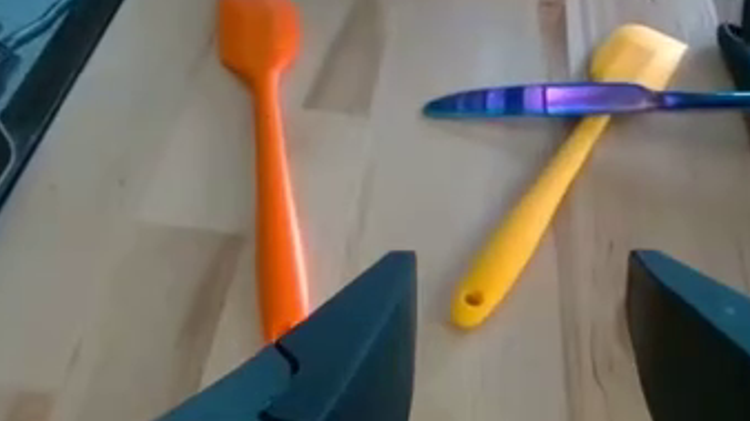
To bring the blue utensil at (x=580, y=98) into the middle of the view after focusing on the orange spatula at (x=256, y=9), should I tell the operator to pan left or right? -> right
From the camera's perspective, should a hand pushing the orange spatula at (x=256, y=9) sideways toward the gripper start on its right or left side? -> left
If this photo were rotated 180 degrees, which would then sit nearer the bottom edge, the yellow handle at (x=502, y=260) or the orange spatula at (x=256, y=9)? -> the orange spatula
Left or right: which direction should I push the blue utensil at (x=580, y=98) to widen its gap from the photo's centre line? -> right
